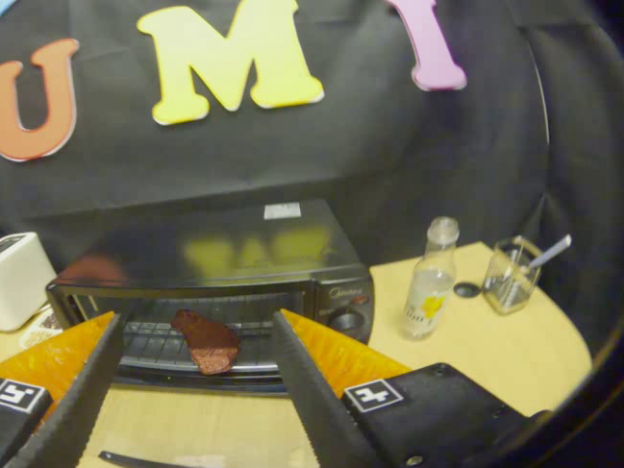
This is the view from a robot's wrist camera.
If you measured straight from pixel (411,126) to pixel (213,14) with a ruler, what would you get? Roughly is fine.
The distance is about 510 millimeters.
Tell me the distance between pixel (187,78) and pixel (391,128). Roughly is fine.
Close to 453 millimeters.
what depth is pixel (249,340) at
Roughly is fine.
Close to 399 millimeters.
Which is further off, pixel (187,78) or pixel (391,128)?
I'd go with pixel (391,128).
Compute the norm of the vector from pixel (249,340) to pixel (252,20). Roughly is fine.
Looks like 673 millimeters.
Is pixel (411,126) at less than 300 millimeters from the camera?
No
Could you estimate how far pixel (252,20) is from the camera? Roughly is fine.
Close to 499 millimeters.
